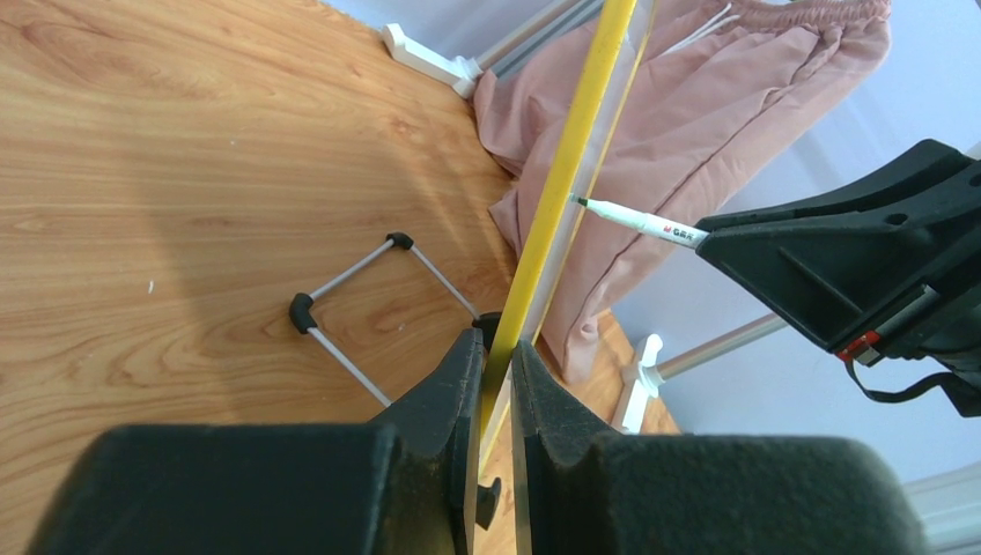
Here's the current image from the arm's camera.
Seen from the camera, the marker @ (x=644, y=222) lies at a depth of 24 cm.
To be in line with the marker @ (x=644, y=222), the fingertips should slide 7 cm right.
